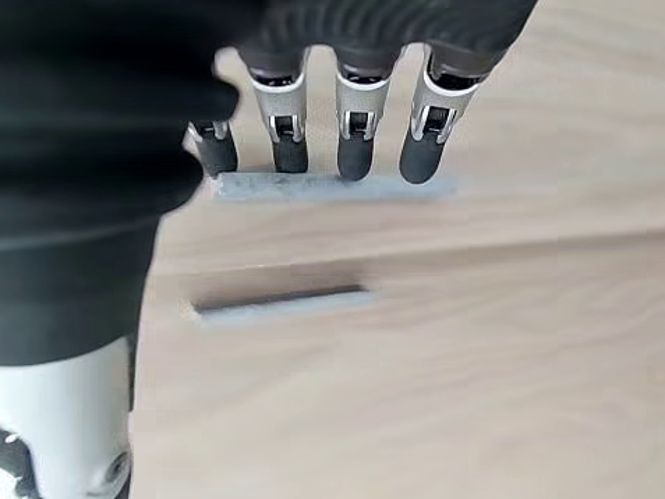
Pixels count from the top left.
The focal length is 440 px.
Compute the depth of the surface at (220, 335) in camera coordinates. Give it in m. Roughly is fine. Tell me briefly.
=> From where the picture was taken, the surface at (220, 335) is about 0.26 m away.
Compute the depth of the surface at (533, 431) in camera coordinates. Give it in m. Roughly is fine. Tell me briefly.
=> From where the picture was taken, the surface at (533, 431) is about 0.44 m away.
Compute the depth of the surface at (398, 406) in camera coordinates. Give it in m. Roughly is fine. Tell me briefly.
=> From where the picture was taken, the surface at (398, 406) is about 0.35 m away.
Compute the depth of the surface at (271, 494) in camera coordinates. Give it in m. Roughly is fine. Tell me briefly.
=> From where the picture was taken, the surface at (271, 494) is about 0.30 m away.
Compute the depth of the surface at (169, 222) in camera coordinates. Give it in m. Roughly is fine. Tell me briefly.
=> From where the picture was taken, the surface at (169, 222) is about 0.23 m away.
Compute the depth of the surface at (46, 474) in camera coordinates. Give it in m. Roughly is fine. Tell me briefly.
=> From where the picture was taken, the surface at (46, 474) is about 0.06 m away.
